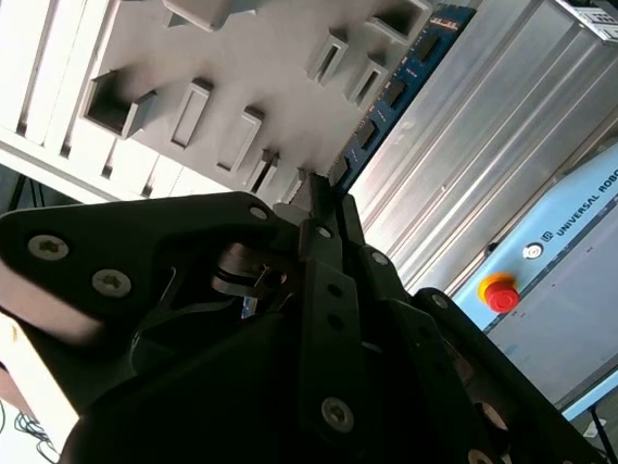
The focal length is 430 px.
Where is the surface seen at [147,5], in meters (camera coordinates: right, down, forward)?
(-0.122, -0.170, 0.319)

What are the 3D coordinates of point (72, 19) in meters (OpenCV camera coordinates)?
(-0.185, -0.166, 0.328)

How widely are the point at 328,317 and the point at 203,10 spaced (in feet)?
0.56

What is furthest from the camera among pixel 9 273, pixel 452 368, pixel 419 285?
pixel 419 285

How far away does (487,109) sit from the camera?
0.37 metres

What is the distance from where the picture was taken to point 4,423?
5.226 feet

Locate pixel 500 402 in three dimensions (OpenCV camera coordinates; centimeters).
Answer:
(4.5, 4.0, 10.1)

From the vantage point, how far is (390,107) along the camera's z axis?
154 millimetres

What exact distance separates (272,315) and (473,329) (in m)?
0.06

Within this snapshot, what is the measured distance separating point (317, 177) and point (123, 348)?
0.364 feet

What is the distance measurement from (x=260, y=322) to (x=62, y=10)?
35.5 centimetres

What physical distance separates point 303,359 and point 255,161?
12.60 inches

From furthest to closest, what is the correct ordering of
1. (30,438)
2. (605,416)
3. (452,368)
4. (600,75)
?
(605,416), (30,438), (600,75), (452,368)

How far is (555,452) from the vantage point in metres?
0.09

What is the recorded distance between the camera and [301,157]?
1.245 feet

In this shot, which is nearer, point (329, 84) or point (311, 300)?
point (311, 300)

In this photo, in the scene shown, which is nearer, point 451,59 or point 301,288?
point 301,288

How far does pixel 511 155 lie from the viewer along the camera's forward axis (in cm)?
38.7

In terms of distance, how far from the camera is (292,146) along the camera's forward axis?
1.229ft

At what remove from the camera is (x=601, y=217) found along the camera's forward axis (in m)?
0.38

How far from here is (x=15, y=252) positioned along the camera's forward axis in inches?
2.76

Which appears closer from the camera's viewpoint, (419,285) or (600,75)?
(600,75)

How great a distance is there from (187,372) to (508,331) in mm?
449
